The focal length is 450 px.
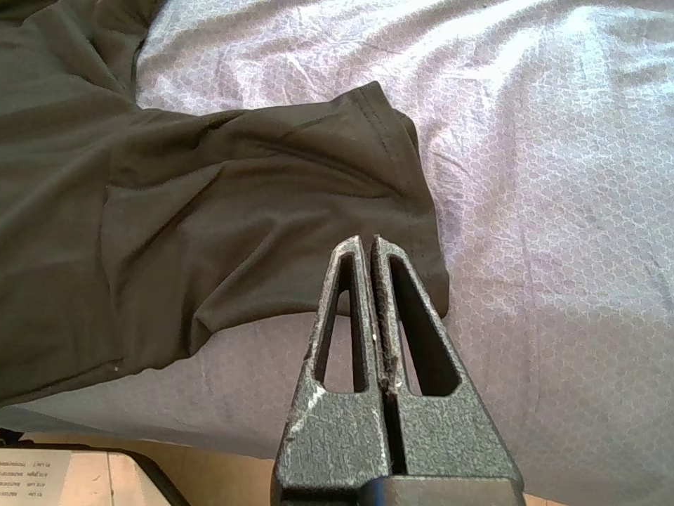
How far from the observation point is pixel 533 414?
10.13 inches

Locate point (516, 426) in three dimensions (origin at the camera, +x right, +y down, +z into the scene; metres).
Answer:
(0.102, 0.099, 0.257)

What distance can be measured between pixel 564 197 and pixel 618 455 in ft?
0.509

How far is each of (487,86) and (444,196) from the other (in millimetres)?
87

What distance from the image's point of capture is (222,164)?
10.03 inches

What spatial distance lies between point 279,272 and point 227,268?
3.0cm

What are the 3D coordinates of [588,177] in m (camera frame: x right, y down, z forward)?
(0.160, -0.048, 0.289)

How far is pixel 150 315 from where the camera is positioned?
0.253 m

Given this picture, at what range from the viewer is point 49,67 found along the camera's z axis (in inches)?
12.27

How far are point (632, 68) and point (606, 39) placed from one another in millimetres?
29

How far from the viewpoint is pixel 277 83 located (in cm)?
29.6

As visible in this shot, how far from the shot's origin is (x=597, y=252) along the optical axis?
276 mm

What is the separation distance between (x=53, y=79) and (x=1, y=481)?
0.443m

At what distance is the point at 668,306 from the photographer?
0.262 meters

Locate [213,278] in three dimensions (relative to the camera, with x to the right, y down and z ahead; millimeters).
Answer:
(-69, 14, 249)

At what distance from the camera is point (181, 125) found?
25.9 centimetres

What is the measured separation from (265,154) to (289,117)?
2.5 centimetres

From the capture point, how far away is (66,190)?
0.841 feet
